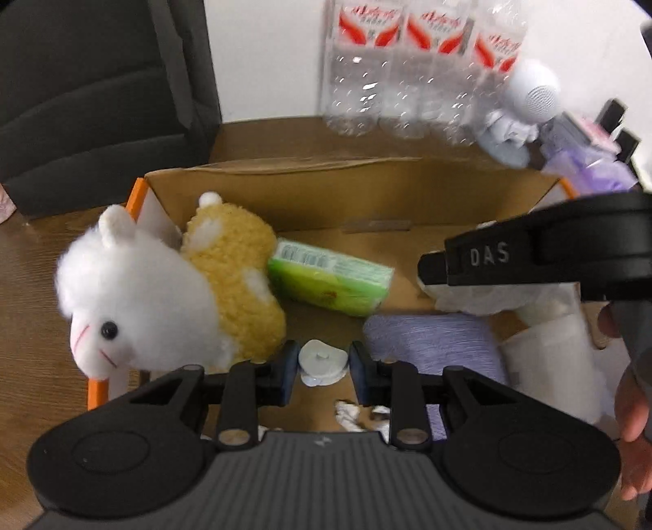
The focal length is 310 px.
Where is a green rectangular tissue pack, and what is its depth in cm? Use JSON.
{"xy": [304, 273], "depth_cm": 15.6}
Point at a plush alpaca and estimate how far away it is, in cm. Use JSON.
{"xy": [143, 306], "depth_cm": 9.6}
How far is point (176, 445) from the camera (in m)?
0.052
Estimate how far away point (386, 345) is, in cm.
16.3
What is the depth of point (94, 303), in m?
0.084
